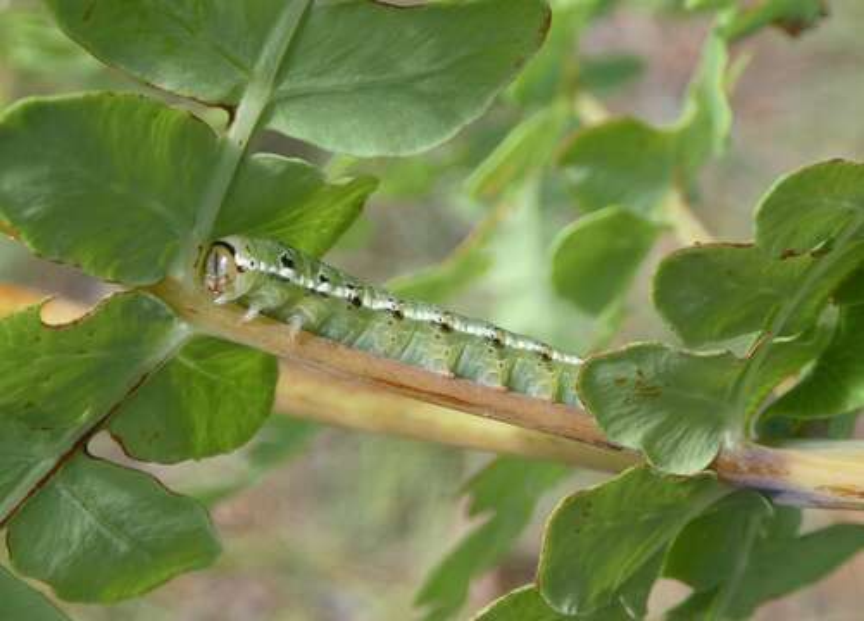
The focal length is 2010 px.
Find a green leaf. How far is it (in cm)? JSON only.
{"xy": [107, 533], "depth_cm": 19.6}
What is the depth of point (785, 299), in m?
0.19
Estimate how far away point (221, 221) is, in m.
0.19
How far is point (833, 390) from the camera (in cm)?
20.3
